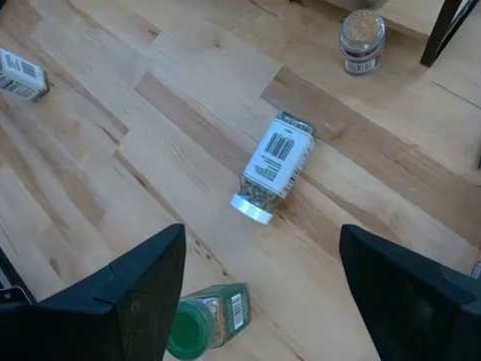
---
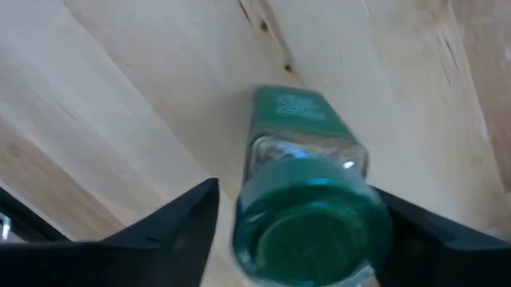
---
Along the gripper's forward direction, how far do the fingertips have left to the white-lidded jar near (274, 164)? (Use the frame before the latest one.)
0.202m

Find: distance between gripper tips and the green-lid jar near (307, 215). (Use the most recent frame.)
0.044m

